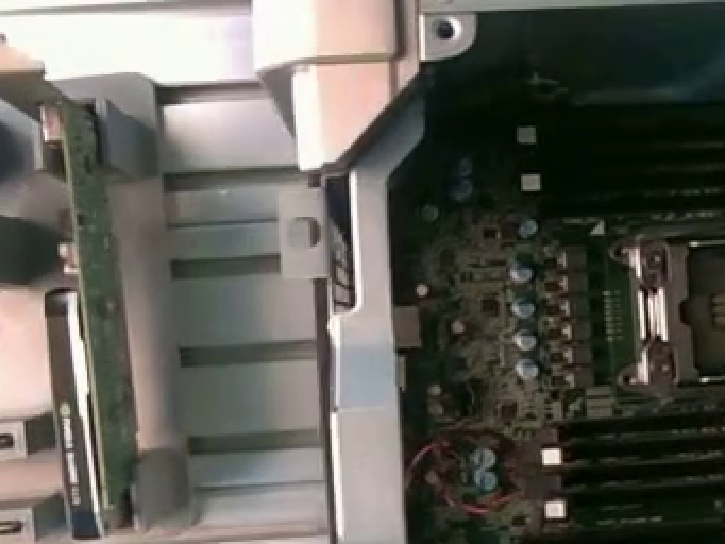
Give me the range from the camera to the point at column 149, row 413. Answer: about 14.7 inches
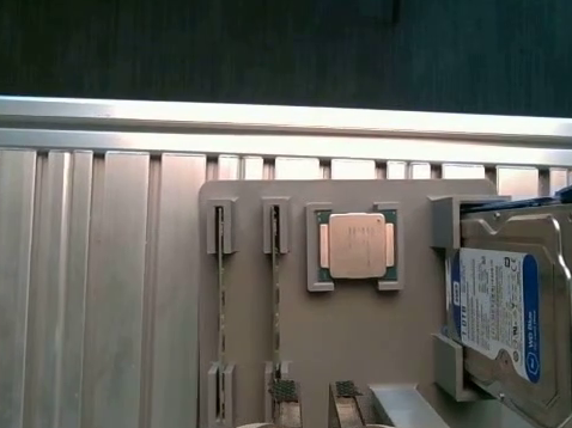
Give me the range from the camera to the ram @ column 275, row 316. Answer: about 12.5 inches
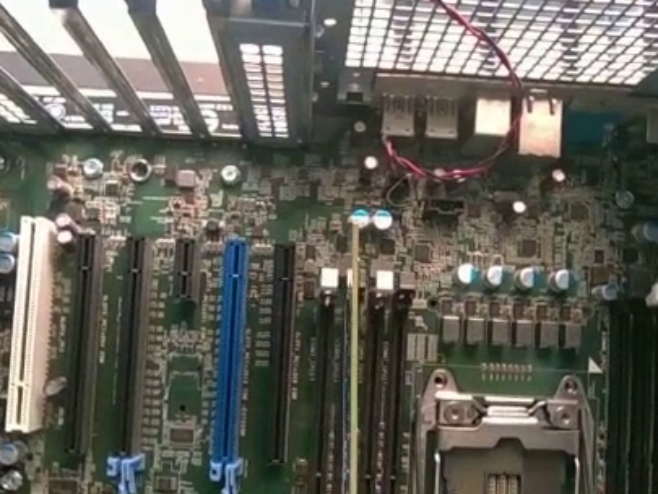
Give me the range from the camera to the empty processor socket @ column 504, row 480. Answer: about 10.3 inches
